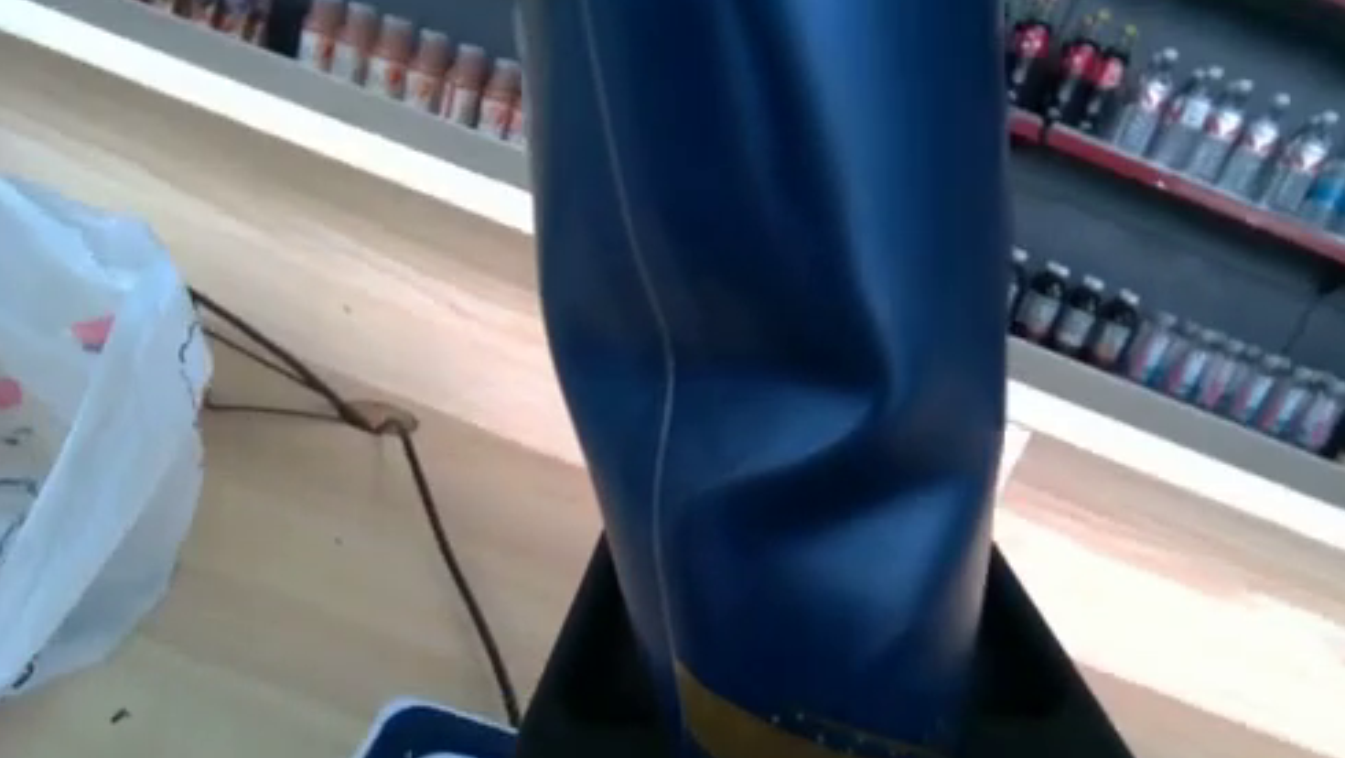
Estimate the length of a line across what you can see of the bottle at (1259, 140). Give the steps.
Physical span ~ 21.5 cm
Endpoints: (1233, 193), (1282, 95)
Span in pixels = sqrt((1282 - 1233)**2 + (193 - 95)**2) = 110 px
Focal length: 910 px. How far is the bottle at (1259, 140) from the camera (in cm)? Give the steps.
Distance from the camera = focal length * physical span / span in pixels = 910 * 21.5 / 110 = 177.9 cm
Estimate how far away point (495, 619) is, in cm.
45.9
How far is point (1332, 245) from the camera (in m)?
1.765
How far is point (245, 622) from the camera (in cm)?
39.7
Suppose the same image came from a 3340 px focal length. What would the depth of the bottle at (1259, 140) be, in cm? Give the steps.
Distance from the camera = focal length * physical span / span in pixels = 3340 * 21.5 / 110 = 652.8 cm
